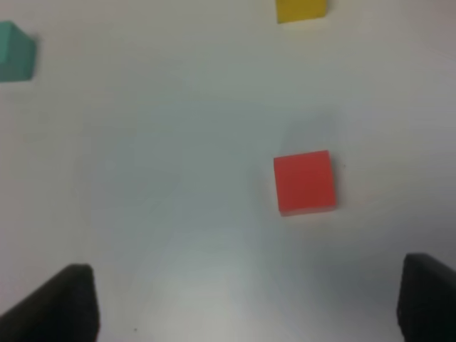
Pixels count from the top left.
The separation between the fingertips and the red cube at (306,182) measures 7.7 inches.
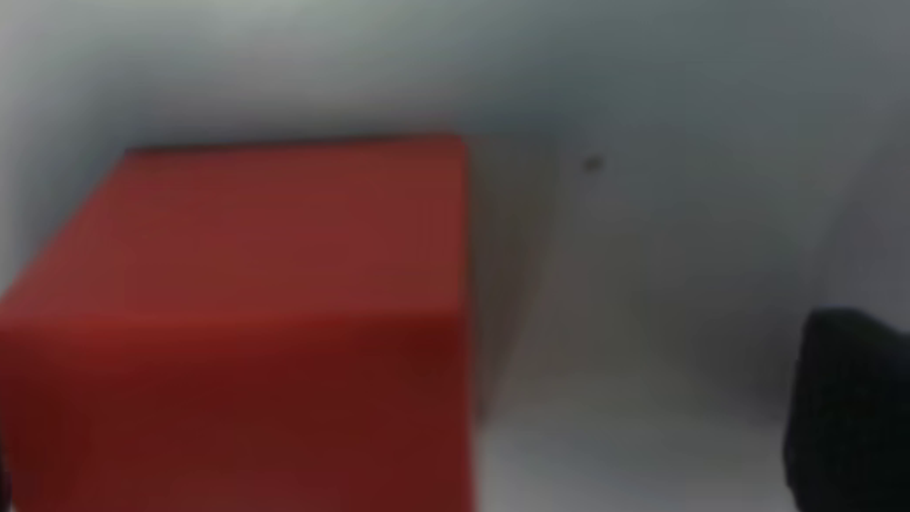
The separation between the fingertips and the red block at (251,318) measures 1.7 inches.
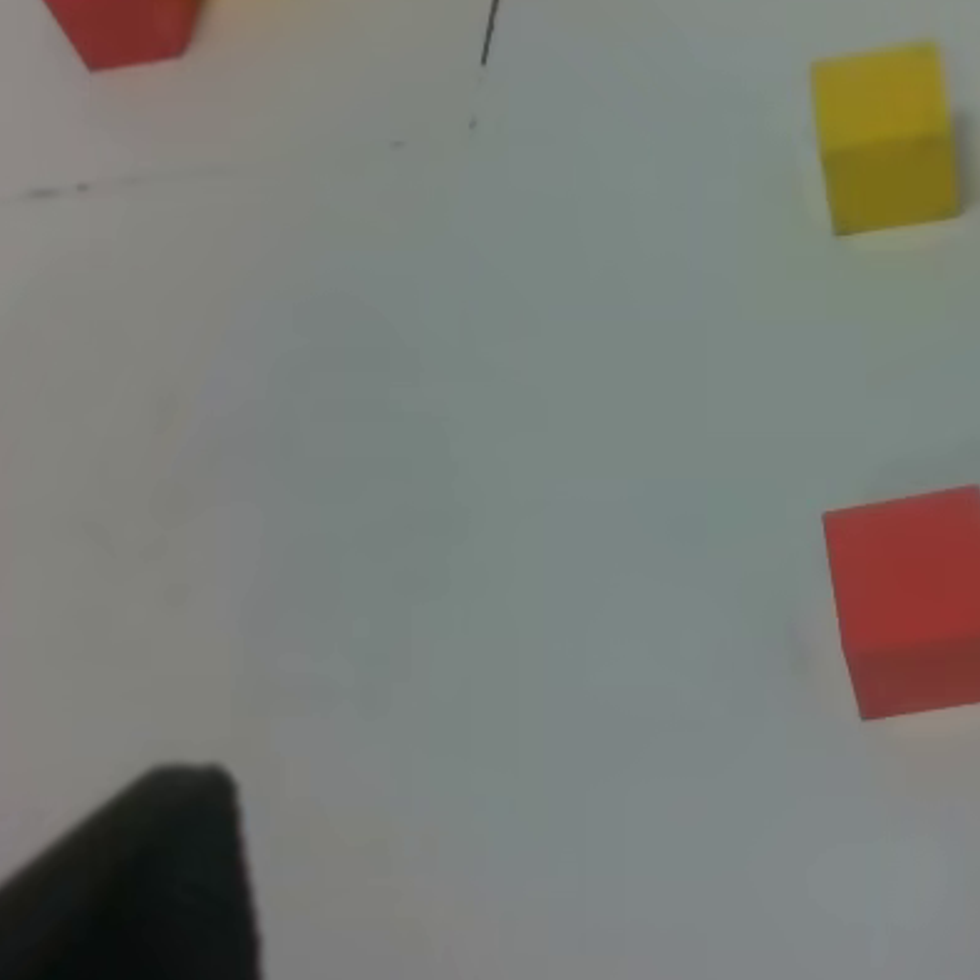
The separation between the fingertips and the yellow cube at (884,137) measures 14.1 inches.
